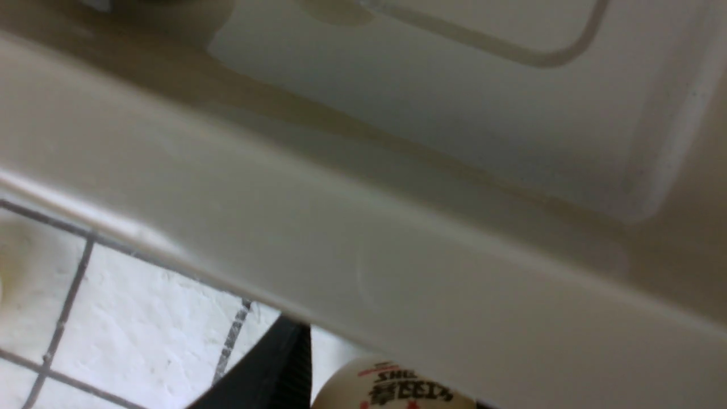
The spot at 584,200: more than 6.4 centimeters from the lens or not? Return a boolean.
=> true
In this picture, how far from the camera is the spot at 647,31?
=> 13.6 centimeters
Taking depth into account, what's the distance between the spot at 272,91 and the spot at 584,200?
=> 8.7 centimeters
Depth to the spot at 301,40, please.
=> 14.2 centimeters
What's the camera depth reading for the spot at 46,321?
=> 14.3 centimeters
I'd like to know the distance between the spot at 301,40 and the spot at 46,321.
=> 10.5 centimeters
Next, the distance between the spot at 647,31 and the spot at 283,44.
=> 9.7 centimeters
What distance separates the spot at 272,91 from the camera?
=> 13.9 centimeters
